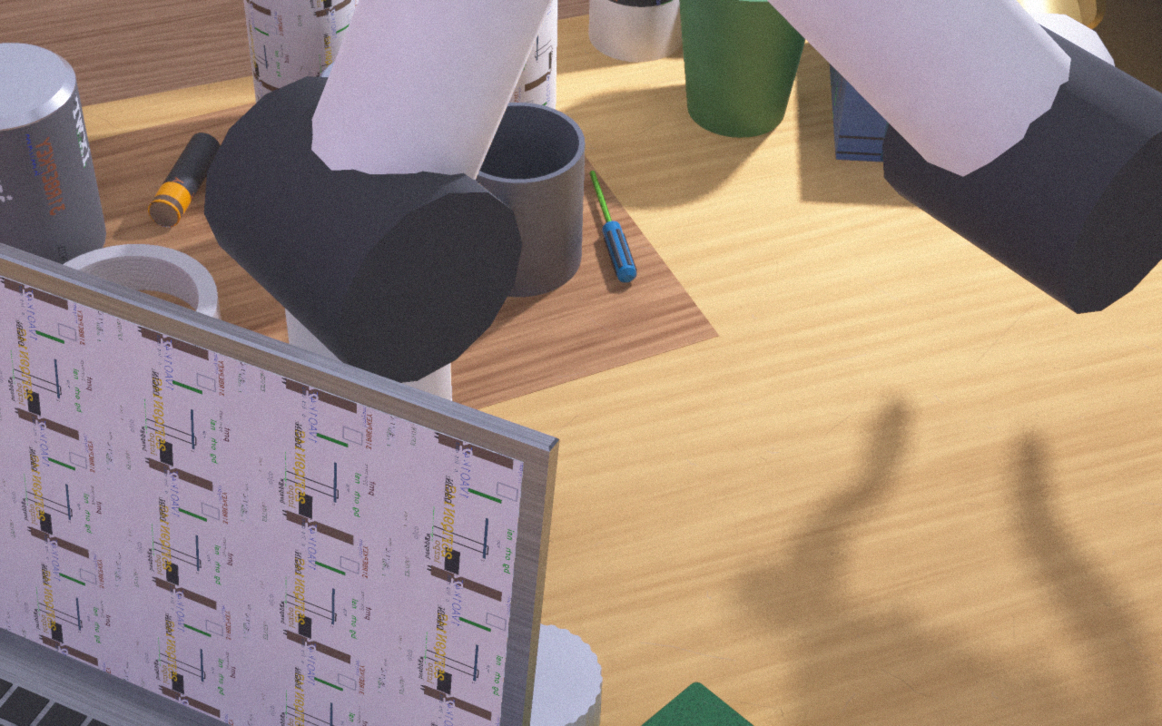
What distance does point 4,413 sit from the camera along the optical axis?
72.8 centimetres

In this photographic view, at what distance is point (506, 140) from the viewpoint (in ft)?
3.297

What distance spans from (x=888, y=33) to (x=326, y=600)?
0.975 feet

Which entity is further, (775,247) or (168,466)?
(775,247)

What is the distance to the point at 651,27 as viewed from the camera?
1141 millimetres

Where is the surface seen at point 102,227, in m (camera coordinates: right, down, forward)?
(-0.259, -0.073, 1.007)

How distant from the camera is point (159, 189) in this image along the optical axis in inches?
40.62

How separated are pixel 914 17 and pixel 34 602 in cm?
43.1

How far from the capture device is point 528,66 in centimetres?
103.9

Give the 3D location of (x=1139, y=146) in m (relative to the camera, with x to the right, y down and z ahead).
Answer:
(0.204, -0.079, 0.680)

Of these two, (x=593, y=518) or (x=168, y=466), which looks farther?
(x=593, y=518)

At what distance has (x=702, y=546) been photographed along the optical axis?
34.34 inches

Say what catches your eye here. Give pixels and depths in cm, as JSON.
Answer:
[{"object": "battery", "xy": [183, 181], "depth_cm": 103.4}]

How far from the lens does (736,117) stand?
109.1 centimetres

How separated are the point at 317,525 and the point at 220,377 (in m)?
0.066

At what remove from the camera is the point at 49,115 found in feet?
3.045

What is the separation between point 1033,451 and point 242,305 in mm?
414

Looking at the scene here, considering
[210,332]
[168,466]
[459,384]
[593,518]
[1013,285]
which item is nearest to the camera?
[210,332]
